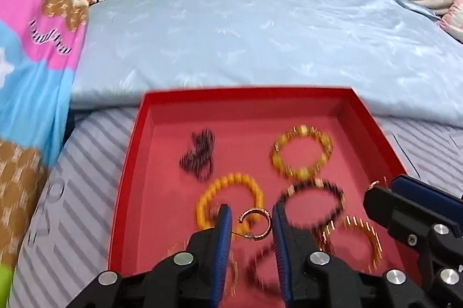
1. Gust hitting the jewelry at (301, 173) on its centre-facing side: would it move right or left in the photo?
Right
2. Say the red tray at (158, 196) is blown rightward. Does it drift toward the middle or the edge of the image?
The middle
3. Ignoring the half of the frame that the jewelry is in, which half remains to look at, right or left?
Left
